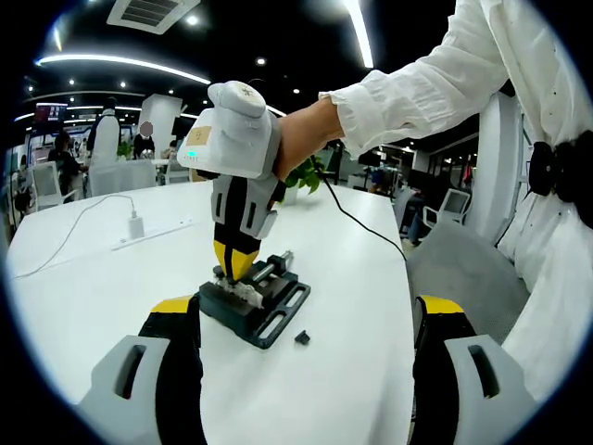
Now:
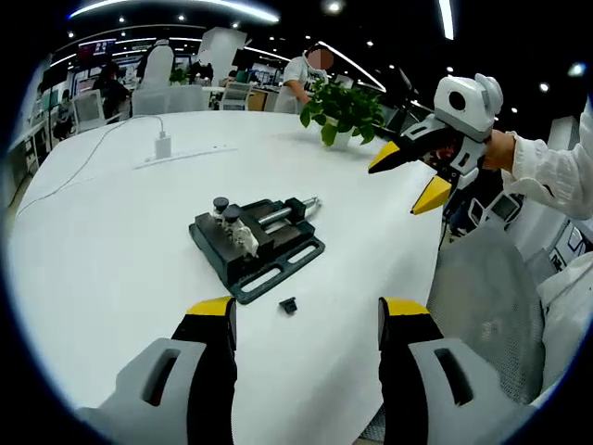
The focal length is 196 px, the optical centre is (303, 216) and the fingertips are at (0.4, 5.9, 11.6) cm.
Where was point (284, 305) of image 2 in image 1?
[299, 338]
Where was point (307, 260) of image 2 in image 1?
[300, 302]
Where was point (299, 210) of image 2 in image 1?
[281, 264]
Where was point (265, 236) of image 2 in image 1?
[264, 290]
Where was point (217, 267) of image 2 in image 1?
[231, 325]
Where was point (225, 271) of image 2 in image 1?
[242, 325]
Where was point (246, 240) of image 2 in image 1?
[249, 297]
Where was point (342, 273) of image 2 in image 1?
[333, 304]
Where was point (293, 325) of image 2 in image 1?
[311, 353]
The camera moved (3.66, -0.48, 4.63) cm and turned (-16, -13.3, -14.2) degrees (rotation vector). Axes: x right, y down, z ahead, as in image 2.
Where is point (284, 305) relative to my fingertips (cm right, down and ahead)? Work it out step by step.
Same point in image 1: (299, 338)
Lens distortion: too large to triangulate
Depth by eye ≈ 18.9 cm
Right of the camera ≈ -2.0 cm
Down from the camera ≈ 9.3 cm
Offset = (right, down, depth) − fingertips = (-2.0, 9.3, 18.9) − (0.4, 5.9, 11.6) = (-2.4, 3.4, 7.3) cm
Between the fingers? no
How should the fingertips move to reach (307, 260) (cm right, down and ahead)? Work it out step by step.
Same point in image 1: (300, 302)
Lens distortion: too large to triangulate
Depth by eye ≈ 25.5 cm
Right of the camera ≈ 0.5 cm
Down from the camera ≈ 6.0 cm
Offset = (right, down, depth) − fingertips = (0.5, 6.0, 25.5) − (0.4, 5.9, 11.6) = (0.1, 0.1, 13.9) cm
Between the fingers? no
